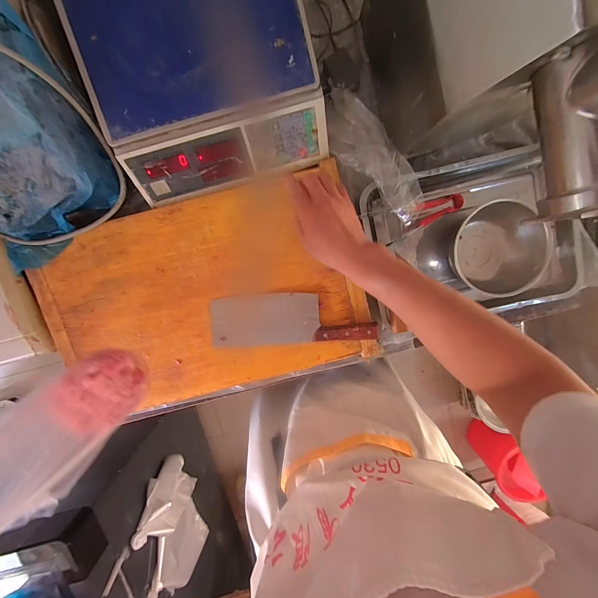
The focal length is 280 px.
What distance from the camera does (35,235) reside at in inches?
18.48

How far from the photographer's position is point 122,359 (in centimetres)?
34.4

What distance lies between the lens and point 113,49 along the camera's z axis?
1.261ft

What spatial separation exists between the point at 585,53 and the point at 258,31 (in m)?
0.376

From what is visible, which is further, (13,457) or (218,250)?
(218,250)

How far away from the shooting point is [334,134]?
48.2cm

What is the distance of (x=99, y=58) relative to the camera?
38.5 centimetres

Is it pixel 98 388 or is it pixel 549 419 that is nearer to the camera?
pixel 549 419

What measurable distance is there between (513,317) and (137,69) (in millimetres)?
787

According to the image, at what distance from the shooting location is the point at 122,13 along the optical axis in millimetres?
379

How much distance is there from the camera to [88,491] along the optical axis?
75.4 cm

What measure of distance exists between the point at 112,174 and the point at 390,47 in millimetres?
467

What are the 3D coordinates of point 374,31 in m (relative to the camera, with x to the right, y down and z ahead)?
(0.116, -0.413, 0.427)

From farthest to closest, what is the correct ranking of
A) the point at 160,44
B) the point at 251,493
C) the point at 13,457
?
the point at 251,493 → the point at 160,44 → the point at 13,457

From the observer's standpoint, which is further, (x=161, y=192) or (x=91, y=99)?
(x=161, y=192)

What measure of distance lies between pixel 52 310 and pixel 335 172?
0.572m

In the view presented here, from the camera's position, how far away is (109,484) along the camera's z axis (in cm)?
79.8

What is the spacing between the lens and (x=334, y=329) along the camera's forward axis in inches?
19.91

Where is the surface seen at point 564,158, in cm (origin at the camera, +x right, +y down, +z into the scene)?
(27.8, -14.8, 29.0)

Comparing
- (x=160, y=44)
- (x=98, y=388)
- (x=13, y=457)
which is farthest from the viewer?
(x=160, y=44)

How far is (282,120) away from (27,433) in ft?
1.640

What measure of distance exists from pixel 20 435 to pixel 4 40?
0.467 metres

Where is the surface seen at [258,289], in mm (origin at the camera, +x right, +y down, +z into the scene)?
(-76, -17, 516)
